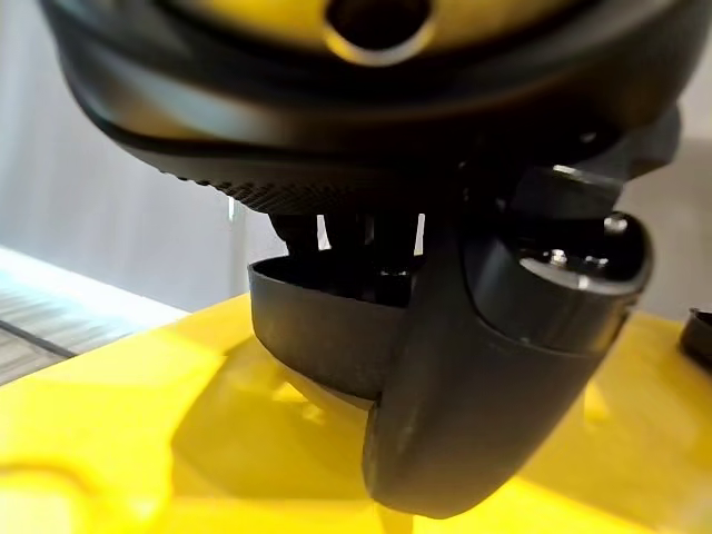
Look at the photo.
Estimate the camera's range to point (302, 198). Along the camera's viewing axis, point (302, 198) is 79 millimeters out.
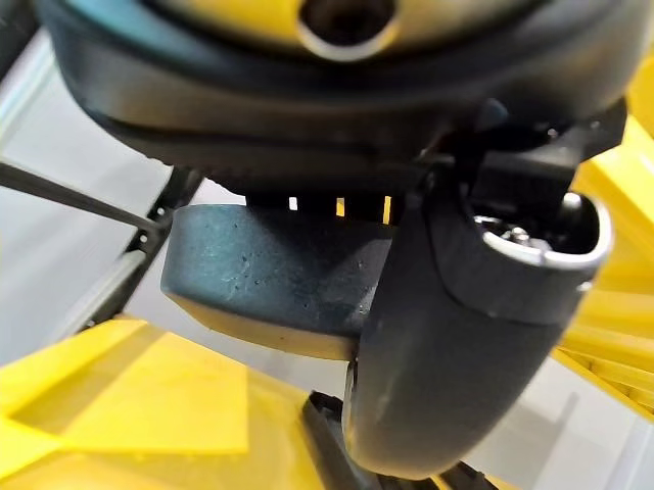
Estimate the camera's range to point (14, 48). Along the camera's viewing axis, point (14, 48) is 137 millimeters out.
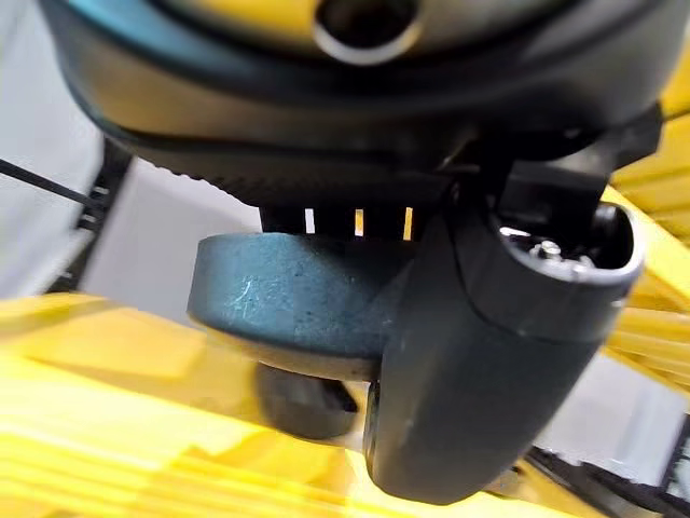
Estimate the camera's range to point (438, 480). Along the camera's viewing axis, point (438, 480) is 82 millimeters out.
